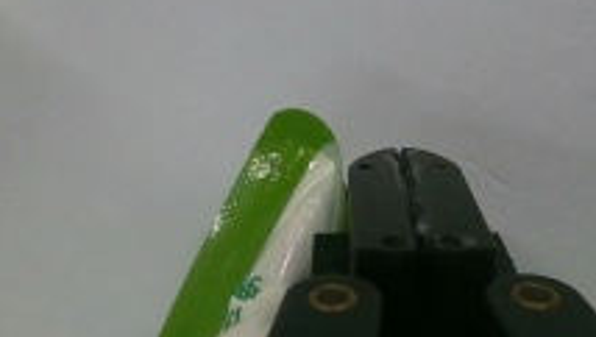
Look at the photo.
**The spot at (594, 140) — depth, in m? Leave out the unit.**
0.110

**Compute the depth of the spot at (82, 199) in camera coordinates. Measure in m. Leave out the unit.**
0.149

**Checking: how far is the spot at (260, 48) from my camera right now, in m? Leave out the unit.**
0.143

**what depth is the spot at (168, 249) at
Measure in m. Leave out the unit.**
0.136

